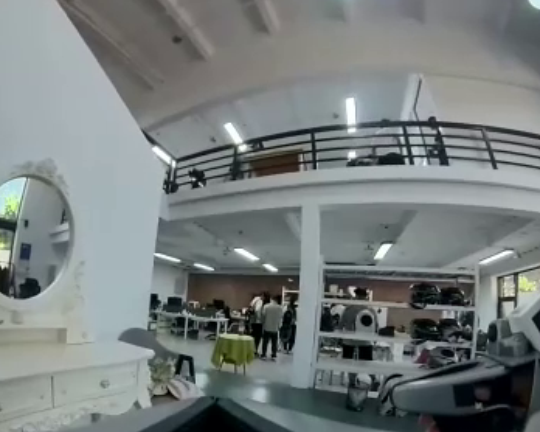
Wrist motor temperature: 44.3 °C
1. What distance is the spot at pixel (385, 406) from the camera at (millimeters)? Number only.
1717
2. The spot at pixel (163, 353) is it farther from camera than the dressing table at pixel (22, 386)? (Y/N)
Y
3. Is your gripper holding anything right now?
No, I don't see anything held in my gripper.
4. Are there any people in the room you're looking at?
Yes, a few people are standing in the background.
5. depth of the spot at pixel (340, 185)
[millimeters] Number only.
3256
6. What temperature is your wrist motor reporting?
44.3 °C
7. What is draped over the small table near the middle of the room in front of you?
A yellow-green cloth
